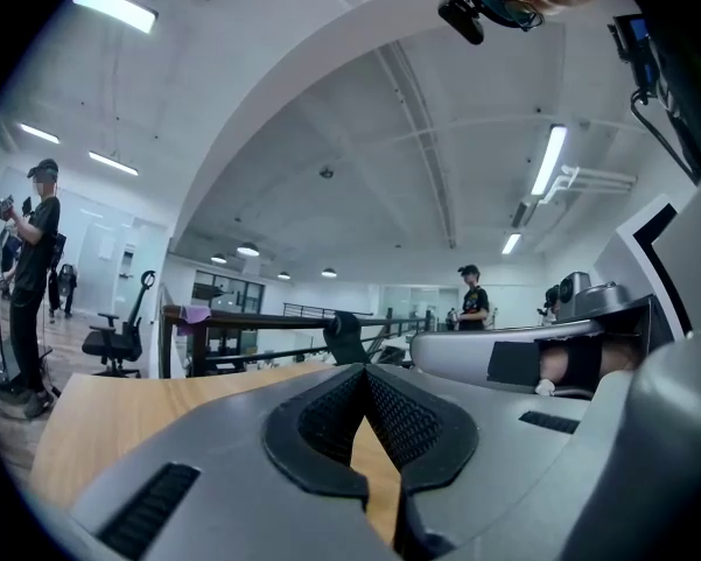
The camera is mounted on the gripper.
Let me know the depth of point 373,173. [metres] No need to be exact.
Answer:
2.7
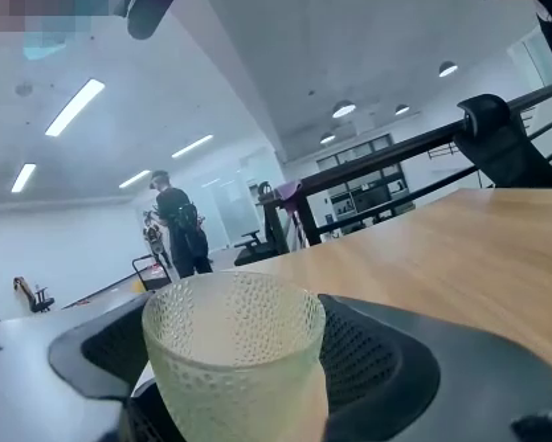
Let me know the depth of point 109,240. [metres] No need to be exact.
Answer:
4.9
